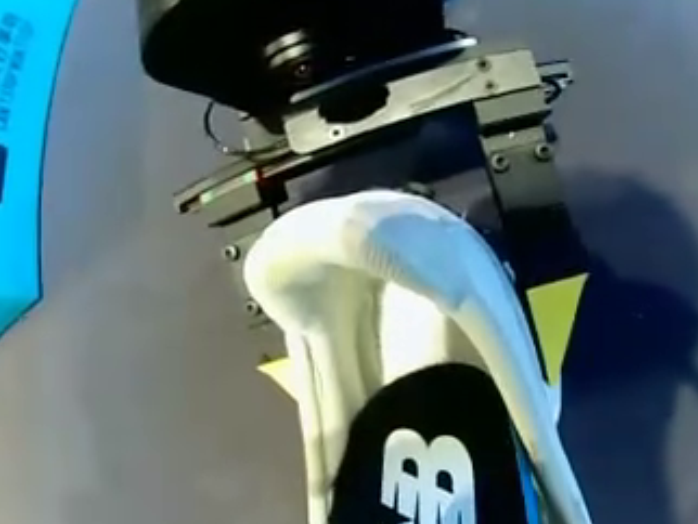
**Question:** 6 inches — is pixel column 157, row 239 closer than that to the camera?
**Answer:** no

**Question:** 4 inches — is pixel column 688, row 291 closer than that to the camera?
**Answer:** no

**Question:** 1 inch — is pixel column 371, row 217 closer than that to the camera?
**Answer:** no

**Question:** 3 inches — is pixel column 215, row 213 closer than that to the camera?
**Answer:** no

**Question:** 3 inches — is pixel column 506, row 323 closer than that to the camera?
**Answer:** no

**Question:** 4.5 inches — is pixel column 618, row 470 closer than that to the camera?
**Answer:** no

